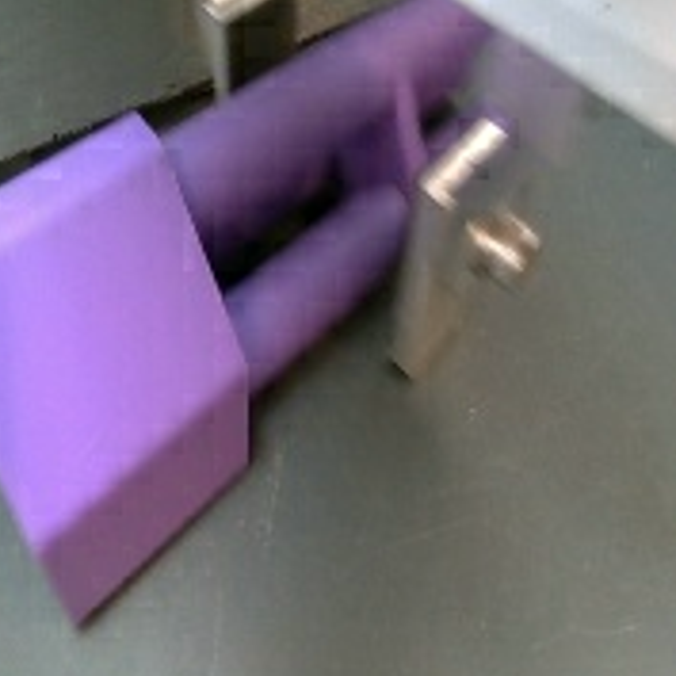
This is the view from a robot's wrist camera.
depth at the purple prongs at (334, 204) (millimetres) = 134
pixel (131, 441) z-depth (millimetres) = 95
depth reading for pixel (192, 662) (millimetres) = 104
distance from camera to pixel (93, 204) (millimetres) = 92
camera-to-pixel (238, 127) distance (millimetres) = 113
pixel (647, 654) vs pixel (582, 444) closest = pixel (647, 654)
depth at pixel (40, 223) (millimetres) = 88
